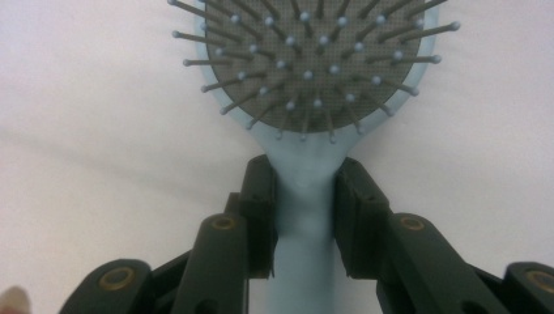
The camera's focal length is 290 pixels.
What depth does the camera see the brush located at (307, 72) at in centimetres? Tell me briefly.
Close to 7.1 cm.

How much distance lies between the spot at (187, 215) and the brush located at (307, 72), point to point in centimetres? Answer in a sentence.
That's roughly 8.2 cm.

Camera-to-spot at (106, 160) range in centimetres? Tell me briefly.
Roughly 11.9 cm.

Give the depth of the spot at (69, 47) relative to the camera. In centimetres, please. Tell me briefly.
11.2 cm or so.

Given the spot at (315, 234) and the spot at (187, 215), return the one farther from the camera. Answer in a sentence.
The more distant is the spot at (187, 215).

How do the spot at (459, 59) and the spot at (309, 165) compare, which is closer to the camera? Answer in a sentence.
The spot at (309, 165) is in front.

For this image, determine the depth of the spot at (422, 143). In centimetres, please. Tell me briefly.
Around 10.8 cm.

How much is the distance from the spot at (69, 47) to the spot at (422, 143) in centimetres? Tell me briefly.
Estimated: 14.3 cm.

